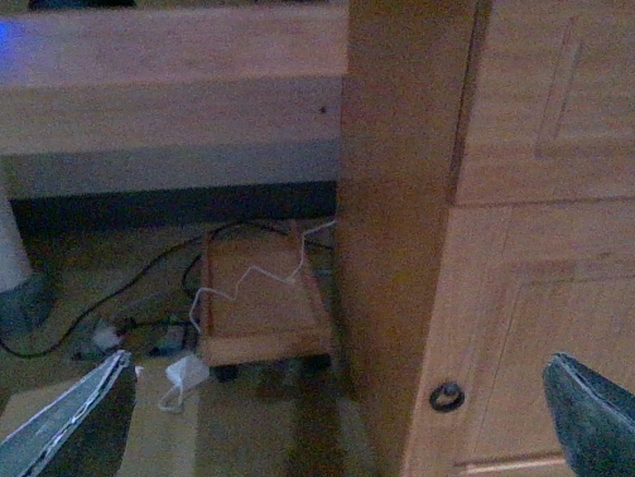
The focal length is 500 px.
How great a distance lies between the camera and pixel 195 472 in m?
0.776

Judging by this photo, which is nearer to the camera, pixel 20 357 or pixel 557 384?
pixel 557 384

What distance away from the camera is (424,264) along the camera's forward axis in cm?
52.3

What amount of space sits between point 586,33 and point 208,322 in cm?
76.4

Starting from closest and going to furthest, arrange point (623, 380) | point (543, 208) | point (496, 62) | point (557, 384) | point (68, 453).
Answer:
point (68, 453), point (557, 384), point (496, 62), point (543, 208), point (623, 380)

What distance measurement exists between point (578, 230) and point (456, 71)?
0.655 ft

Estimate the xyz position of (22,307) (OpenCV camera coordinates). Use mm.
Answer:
(-652, 151, 1067)

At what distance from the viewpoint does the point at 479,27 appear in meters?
0.380

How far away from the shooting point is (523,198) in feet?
1.507

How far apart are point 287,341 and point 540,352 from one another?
462mm

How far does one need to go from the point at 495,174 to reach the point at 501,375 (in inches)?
9.96

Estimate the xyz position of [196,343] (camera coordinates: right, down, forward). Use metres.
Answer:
(-0.255, 0.222, 1.038)

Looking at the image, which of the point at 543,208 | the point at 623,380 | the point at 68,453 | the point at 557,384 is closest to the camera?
the point at 68,453

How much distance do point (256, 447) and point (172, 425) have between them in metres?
0.158

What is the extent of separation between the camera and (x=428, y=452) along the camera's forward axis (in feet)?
2.027

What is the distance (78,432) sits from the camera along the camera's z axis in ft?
0.247

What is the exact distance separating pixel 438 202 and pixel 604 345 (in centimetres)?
27.7

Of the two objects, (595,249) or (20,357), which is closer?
(595,249)

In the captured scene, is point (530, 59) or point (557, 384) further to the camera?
point (530, 59)

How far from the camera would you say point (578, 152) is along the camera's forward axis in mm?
442

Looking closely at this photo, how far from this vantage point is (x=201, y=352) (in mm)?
910

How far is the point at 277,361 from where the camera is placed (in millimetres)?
1005

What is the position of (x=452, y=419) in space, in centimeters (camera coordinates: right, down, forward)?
(16.0, 21.6, 59.7)
